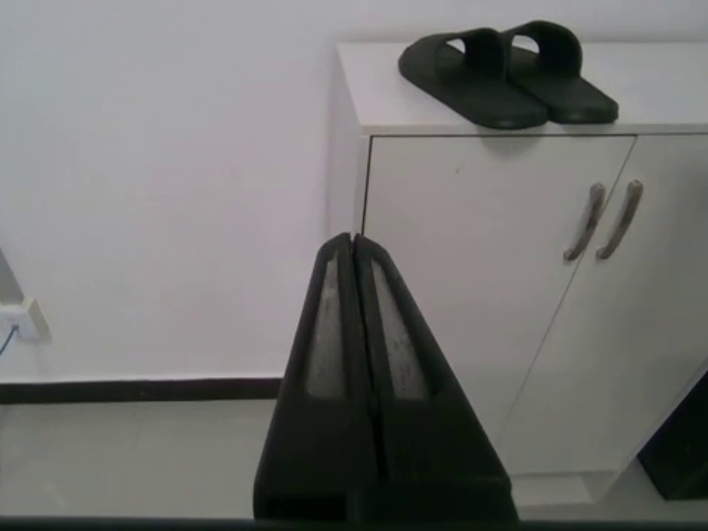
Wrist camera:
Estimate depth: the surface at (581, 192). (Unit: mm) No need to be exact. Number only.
426
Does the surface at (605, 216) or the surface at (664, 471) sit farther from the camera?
surface at (664, 471)
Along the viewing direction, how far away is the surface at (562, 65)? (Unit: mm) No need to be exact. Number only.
446
